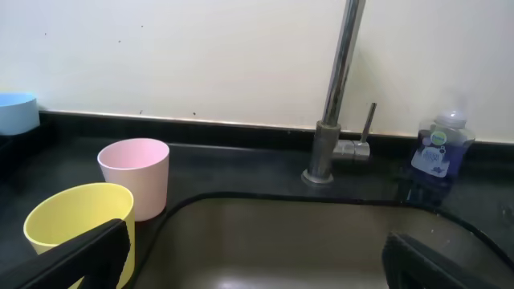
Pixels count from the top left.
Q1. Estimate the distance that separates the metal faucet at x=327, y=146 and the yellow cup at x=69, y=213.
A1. Just about 32.5 centimetres.

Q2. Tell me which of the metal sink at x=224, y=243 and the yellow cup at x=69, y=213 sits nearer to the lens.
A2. The yellow cup is nearer the lens.

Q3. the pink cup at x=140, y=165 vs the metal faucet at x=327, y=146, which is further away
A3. the metal faucet

